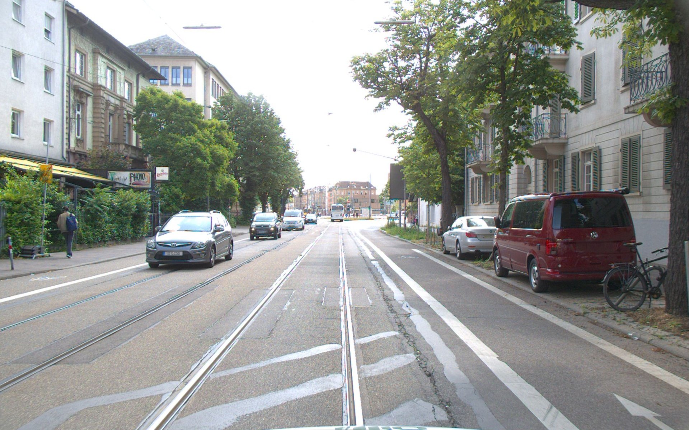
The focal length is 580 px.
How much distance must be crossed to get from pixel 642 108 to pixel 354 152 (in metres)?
36.8

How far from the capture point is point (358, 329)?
7.68 metres

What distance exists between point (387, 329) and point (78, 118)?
3639 centimetres

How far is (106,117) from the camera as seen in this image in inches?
1618

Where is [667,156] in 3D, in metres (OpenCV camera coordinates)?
(8.98, -1.49, 16.41)

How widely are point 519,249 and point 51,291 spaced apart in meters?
9.81

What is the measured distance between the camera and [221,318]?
8.37m

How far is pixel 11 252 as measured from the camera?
15.9m

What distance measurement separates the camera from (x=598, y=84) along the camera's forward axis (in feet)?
69.0

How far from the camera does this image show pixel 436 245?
27.2 metres

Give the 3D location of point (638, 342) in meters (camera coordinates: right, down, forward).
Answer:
(3.65, 1.58, 7.34)

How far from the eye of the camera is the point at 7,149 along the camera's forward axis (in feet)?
95.4

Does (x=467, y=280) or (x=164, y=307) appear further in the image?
(x=467, y=280)

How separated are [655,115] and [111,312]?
8.75 m

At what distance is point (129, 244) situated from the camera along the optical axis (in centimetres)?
2903

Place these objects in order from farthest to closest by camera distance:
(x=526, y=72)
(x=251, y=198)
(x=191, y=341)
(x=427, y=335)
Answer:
(x=251, y=198), (x=526, y=72), (x=427, y=335), (x=191, y=341)

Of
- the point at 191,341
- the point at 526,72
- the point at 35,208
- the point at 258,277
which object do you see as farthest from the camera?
the point at 35,208

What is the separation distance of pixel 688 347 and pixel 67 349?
23.6 ft

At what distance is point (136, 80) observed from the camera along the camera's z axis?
157 ft

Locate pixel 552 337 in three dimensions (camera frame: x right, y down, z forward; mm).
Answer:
(2621, 1555, 7501)

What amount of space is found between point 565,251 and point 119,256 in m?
17.1

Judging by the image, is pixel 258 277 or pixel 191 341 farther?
pixel 258 277

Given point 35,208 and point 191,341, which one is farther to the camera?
point 35,208
